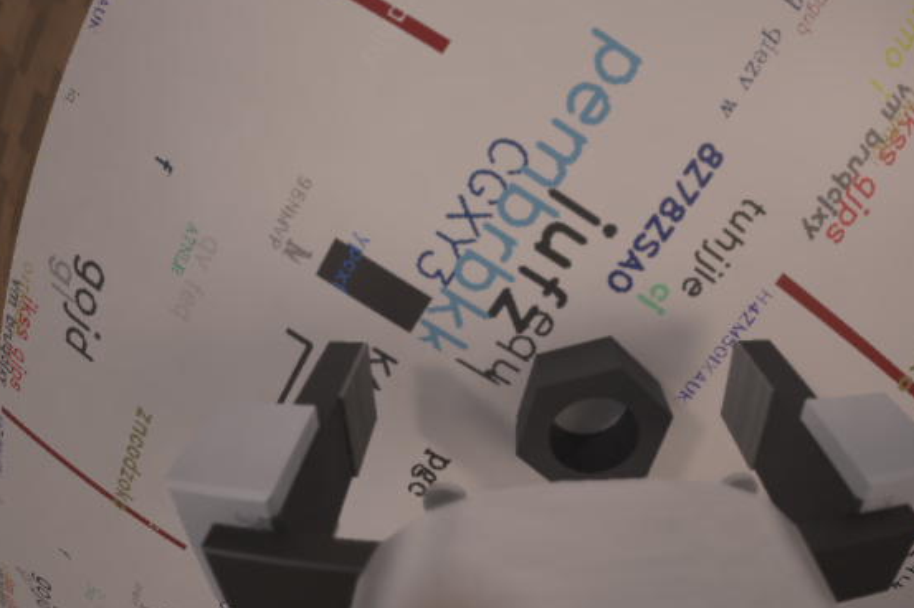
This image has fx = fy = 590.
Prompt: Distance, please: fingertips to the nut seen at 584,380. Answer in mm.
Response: 7 mm

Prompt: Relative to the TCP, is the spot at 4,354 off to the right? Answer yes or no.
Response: no

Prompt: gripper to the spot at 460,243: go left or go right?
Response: left

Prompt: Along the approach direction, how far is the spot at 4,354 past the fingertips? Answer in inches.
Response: 0.8 in

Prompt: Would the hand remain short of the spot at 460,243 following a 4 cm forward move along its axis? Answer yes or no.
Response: no

